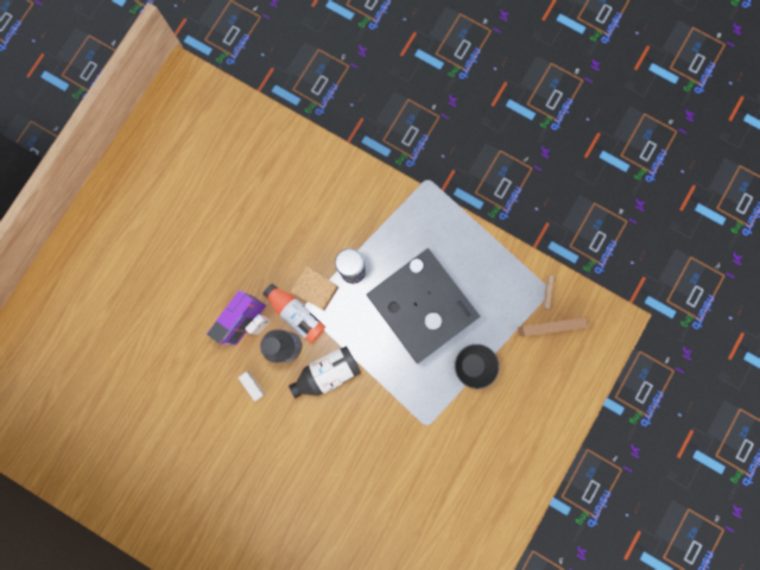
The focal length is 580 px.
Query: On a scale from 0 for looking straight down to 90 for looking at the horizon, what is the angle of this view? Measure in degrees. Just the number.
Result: 7
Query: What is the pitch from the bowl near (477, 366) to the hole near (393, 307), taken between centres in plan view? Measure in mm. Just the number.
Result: 196
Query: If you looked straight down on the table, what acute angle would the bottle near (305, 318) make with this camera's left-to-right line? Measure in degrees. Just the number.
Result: 42
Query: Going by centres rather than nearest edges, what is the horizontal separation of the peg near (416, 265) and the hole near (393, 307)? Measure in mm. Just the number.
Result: 91
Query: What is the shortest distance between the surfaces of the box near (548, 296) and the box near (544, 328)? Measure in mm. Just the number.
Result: 26
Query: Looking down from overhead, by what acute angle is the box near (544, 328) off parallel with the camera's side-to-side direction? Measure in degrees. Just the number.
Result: 8
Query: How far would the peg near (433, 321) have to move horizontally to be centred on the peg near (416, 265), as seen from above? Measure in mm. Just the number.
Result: 111
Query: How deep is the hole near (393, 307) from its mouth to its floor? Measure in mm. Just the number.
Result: 18
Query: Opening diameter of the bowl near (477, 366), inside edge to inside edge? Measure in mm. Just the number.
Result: 83
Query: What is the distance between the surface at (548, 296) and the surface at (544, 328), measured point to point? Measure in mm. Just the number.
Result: 74
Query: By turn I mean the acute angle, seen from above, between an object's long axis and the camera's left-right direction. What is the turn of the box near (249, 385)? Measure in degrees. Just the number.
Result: 54
